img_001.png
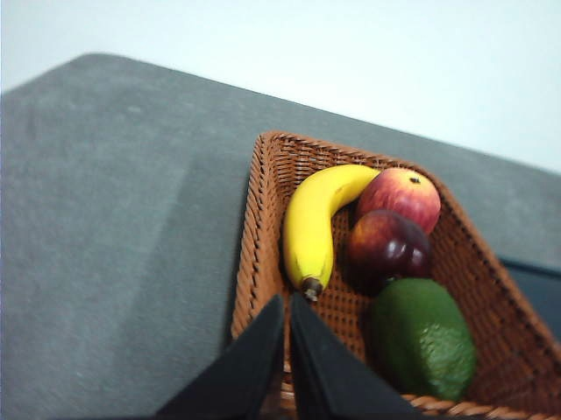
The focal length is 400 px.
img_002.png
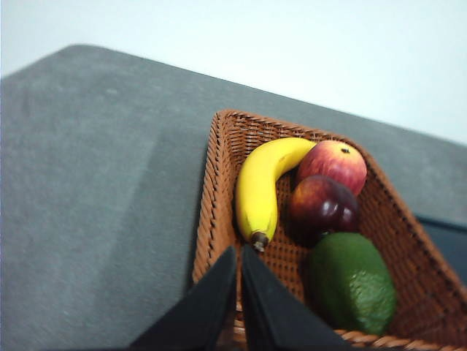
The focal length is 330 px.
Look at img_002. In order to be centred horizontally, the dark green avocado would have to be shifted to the left.
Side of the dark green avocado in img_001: right.
